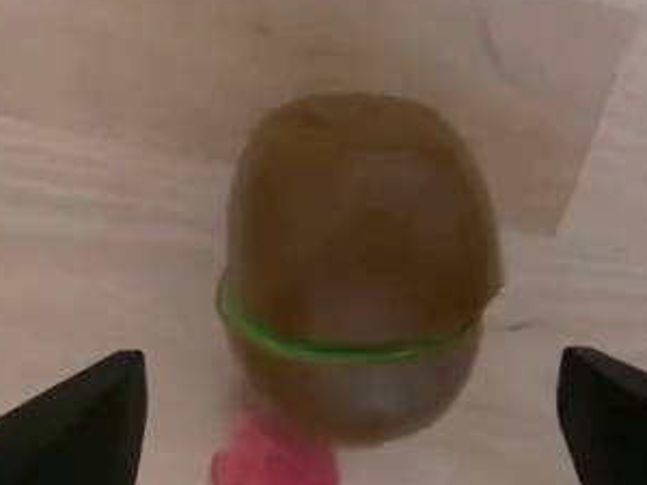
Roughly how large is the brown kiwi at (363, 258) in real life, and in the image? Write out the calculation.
Physical span ≈ 6.1 cm
Edge pixels: (341, 445), (383, 96)
Apparent span = sqrt((383 - 341)^2 + (445 - 96)^2) = 352 px
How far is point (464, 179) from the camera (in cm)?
11.4
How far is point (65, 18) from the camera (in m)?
0.138
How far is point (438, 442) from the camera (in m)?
0.175
